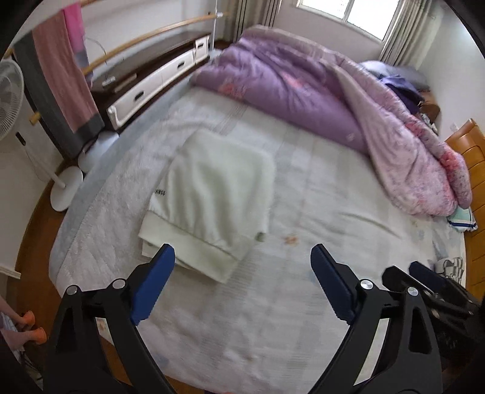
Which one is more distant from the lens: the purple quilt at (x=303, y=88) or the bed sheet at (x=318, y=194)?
The purple quilt.
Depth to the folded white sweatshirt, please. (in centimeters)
38.6 cm.
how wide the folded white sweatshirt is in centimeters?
26.3 cm.
